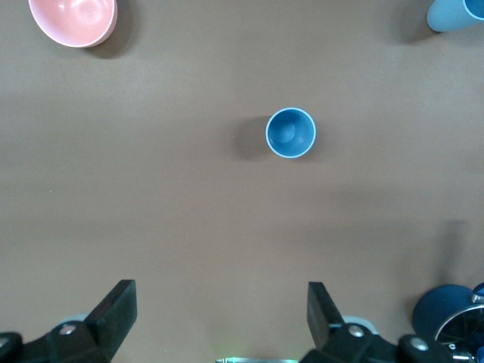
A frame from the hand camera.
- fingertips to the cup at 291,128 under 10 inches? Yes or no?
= no
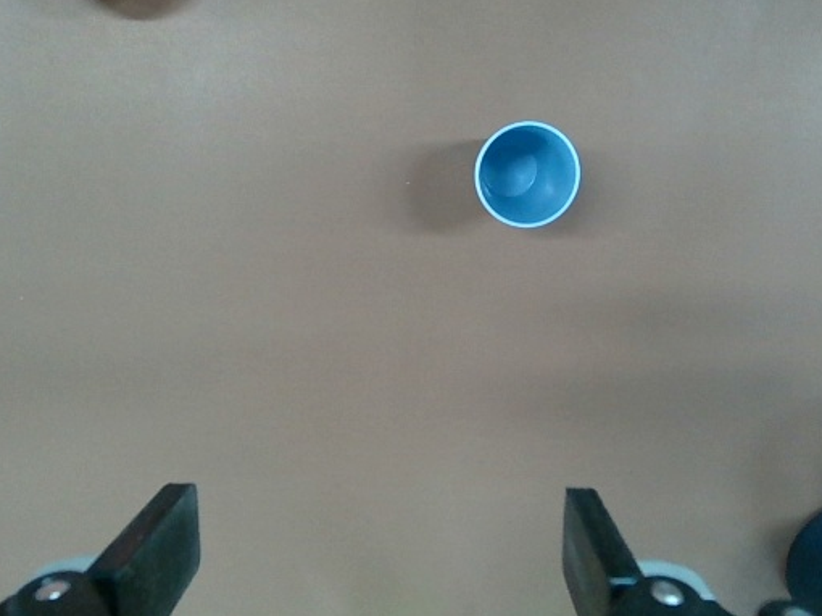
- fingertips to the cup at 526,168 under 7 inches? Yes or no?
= no
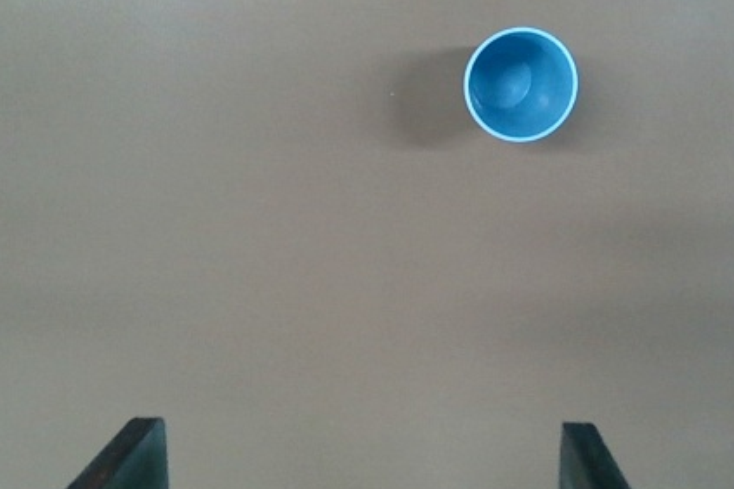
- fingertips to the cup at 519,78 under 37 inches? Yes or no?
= yes
